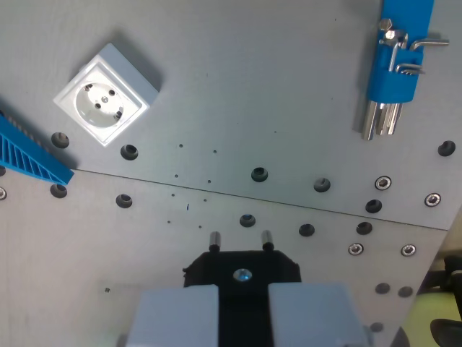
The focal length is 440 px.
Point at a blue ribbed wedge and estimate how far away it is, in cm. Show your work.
Pixel: (29, 156)
Endpoints: (14, 170), (38, 142)
Size in pixels = sqrt((38 - 14)**2 + (170 - 142)**2) = 37 px
Actual size ~ 3.6 cm
Distance from the camera = focal length * actual size / size in pixels = 440 * 3.6 / 37 = 42.8 cm
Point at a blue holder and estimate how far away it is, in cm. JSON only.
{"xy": [396, 50], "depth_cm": 39.4}
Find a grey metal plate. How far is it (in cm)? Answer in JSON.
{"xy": [274, 93], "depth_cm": 43.2}
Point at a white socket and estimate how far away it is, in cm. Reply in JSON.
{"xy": [106, 102], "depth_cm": 40.1}
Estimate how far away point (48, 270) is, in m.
0.528
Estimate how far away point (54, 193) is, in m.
0.481
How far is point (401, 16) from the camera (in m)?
0.394
